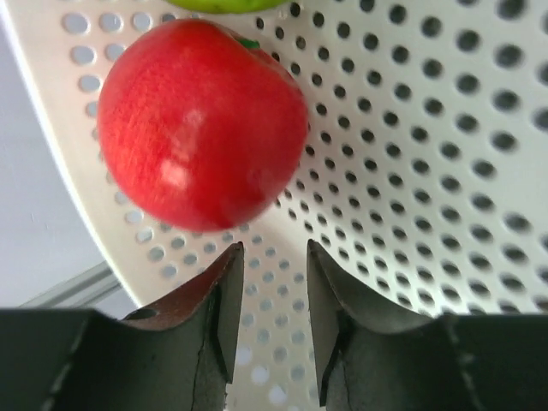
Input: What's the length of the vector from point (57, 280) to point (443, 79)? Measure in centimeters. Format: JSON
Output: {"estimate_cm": 41.3}
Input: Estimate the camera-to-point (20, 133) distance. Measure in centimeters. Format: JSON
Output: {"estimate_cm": 22.5}
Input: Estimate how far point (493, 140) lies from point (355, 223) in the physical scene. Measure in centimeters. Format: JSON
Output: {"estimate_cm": 6.8}
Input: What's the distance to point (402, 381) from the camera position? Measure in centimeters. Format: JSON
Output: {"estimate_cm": 4.4}
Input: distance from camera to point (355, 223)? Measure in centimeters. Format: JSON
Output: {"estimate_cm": 15.7}
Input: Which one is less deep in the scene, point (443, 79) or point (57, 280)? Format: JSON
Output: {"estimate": "point (443, 79)"}
